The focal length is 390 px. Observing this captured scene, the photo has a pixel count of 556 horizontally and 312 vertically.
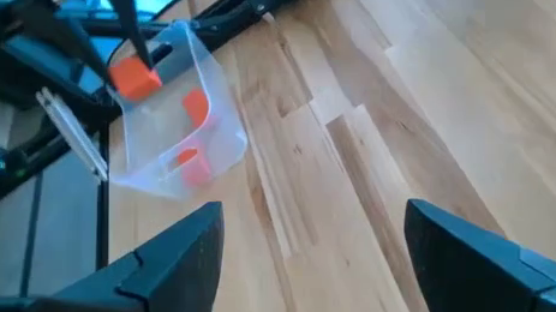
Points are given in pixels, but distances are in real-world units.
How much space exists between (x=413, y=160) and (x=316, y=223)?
106 mm

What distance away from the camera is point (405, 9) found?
42.3cm

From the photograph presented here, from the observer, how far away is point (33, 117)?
2926 millimetres

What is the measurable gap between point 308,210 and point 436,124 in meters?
0.143

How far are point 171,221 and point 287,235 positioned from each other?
16.0 centimetres

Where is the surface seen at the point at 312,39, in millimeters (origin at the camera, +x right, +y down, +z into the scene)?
(43, -144, 476)

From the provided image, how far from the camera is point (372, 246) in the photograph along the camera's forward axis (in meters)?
0.330

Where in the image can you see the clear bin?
[214, 130]

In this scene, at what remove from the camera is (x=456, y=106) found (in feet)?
1.133

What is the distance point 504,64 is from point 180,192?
35.7cm

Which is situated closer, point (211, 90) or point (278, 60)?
point (211, 90)

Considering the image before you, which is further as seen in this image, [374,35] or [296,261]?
[374,35]

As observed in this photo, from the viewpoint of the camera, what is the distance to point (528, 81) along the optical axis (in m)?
0.323

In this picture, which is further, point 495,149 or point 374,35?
point 374,35

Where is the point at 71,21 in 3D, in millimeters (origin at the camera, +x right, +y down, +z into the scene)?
(-166, -109, 310)

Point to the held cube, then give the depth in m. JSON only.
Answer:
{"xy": [139, 78], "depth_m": 0.343}

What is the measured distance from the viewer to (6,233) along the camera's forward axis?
227.0 centimetres

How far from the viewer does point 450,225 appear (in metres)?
0.087

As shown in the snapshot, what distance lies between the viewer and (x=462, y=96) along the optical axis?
1.137ft
